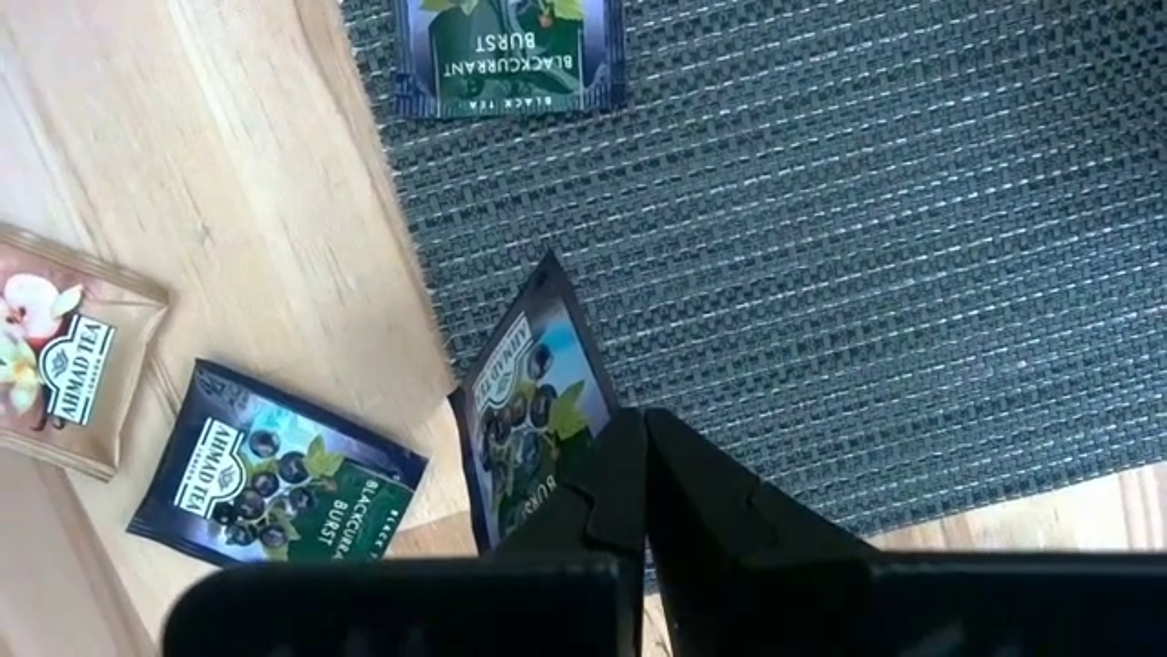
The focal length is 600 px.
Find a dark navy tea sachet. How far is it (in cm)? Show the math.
Position in the image: (281, 486)
Endpoints: (168, 445), (390, 537)
Apparent size = sqrt((390 - 168)^2 + (537 - 445)^2) = 240 px
Real size ≈ 7.3 cm
Distance = focal length * real size / apparent size = 600 * 7.3 / 240 = 18.2 cm
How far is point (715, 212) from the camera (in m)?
0.178
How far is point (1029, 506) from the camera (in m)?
0.197
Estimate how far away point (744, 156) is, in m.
0.175
